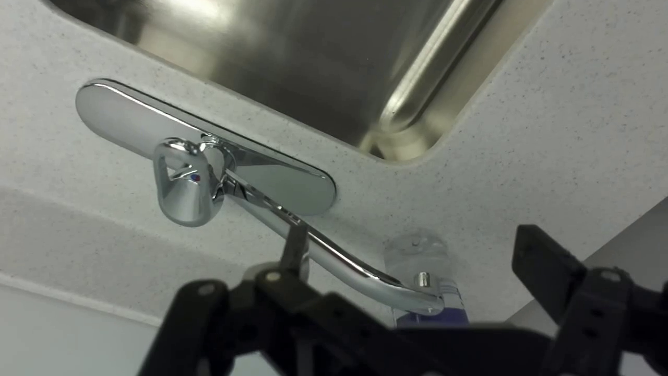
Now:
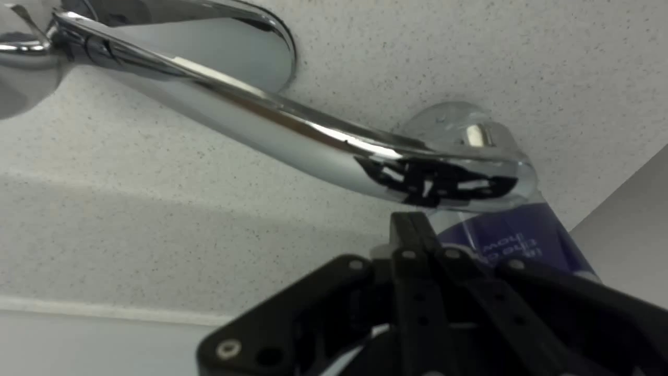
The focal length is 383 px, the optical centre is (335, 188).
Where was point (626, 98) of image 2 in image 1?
hidden
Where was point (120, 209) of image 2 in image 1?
[199, 263]
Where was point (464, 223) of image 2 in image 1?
[417, 313]
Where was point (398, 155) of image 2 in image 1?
[386, 283]
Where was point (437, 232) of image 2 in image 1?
[401, 315]
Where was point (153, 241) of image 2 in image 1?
hidden
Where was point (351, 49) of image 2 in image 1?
[368, 197]
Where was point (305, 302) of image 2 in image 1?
on the gripper
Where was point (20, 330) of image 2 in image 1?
[135, 334]
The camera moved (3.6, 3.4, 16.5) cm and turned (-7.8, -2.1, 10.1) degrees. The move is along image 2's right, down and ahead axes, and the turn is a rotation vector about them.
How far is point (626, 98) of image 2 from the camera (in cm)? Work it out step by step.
In image 1: hidden, so can't triangulate
Depth ~ 28.7 cm
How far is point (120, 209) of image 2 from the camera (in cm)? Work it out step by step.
In image 1: (199, 263)
Lens distortion: small
With the camera's turn undone = (199, 263) rotated by (7.8, 2.1, -10.1) degrees = (227, 230)
Disparity in x = 227 - 120 = 107 px
Pixels from centre = 227 - 335 = -108 px
Depth = (focal length * move right - pixels from centre * move ahead) / disparity = (383 * 3.6 - (-108) * 16.5) / 107 = (1378.8 - (-1782)) / 107 = 3160.8 / 107 = 29.5 cm
